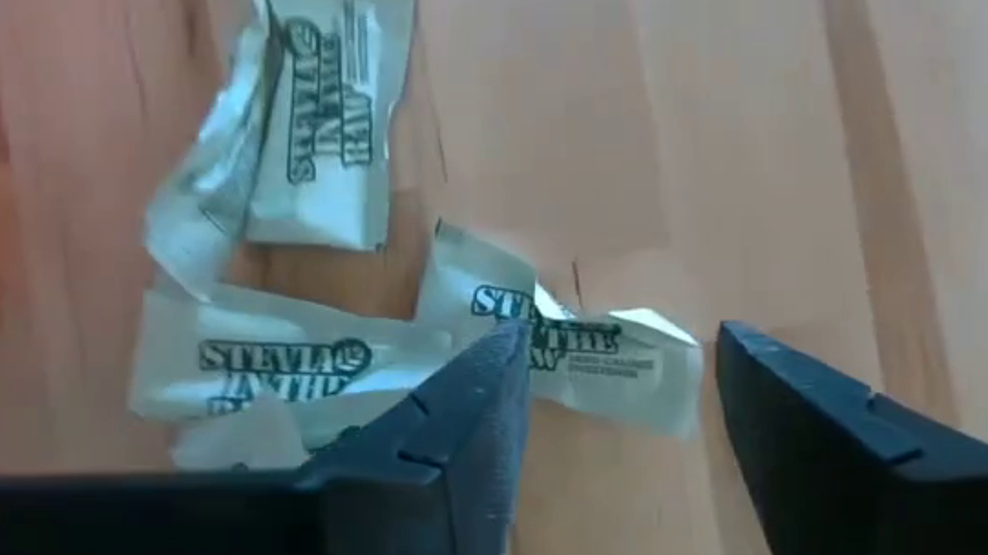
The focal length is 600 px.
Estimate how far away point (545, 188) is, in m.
0.132
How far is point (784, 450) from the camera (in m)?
0.079
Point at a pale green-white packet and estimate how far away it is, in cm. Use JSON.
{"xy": [196, 210], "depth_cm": 11.9}
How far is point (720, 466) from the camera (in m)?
0.135
